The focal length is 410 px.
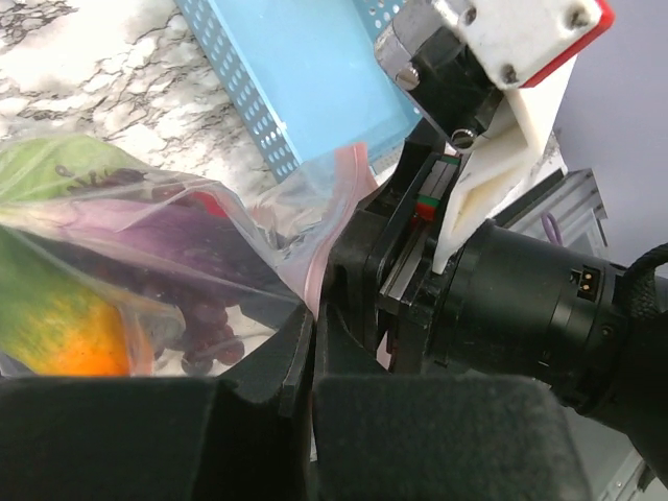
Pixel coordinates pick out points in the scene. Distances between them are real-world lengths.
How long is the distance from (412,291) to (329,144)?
359 millimetres

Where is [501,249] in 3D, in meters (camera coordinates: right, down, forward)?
(0.058, -0.002, 0.143)

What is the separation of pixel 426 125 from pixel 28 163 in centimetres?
24.7

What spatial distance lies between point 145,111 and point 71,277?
20.8 cm

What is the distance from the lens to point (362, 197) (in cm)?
17.5

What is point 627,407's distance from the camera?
0.12 meters

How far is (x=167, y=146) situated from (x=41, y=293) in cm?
20.2

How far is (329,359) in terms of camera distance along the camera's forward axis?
88 mm

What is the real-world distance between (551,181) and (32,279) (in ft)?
2.23

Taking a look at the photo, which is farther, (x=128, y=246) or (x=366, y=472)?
(x=128, y=246)

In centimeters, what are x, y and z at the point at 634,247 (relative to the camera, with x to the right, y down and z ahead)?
(50.0, -1.3, 68.1)

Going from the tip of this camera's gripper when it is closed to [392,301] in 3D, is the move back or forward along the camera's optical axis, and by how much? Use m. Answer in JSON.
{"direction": "back", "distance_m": 0.029}

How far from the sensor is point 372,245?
4.79 inches

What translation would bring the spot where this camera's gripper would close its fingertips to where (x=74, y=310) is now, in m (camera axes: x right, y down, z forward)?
(-0.135, 0.011, 0.070)

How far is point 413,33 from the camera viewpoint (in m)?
0.09

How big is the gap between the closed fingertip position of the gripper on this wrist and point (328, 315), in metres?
0.03

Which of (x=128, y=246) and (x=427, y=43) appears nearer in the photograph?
(x=427, y=43)

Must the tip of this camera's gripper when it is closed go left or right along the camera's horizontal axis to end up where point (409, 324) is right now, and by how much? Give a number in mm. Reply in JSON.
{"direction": "right", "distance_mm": 29}

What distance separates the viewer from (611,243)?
27.95 inches

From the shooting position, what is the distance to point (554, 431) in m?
0.03

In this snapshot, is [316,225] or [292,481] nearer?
[292,481]

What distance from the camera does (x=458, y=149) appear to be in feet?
0.35

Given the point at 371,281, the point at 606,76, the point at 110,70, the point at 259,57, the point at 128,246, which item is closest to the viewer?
the point at 371,281

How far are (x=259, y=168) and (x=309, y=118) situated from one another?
8.1 centimetres

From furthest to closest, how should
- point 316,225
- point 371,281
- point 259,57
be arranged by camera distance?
point 259,57 > point 316,225 > point 371,281

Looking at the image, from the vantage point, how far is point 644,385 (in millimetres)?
119

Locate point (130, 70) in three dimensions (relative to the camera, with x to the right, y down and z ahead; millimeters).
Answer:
(-184, -165, 361)
